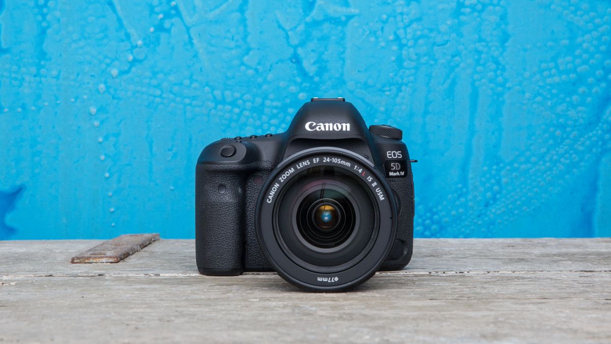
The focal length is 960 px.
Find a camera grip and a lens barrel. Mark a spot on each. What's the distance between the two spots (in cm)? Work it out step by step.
Camera grip: pixel (220, 219), depth ≈ 65.1 cm
Lens barrel: pixel (326, 219), depth ≈ 62.0 cm
Difference across the image ≈ 7.2 cm
Depth difference = 65.1 - 62.0 = 3.1 cm
Total distance = sqrt(difference across the image^2 + depth difference^2) = sqrt(7.2^2 + 3.1^2) = 7.8 cm
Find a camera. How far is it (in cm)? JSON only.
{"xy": [307, 201], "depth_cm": 62.0}
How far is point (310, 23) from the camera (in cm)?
95.6
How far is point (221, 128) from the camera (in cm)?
96.8
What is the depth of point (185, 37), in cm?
95.7
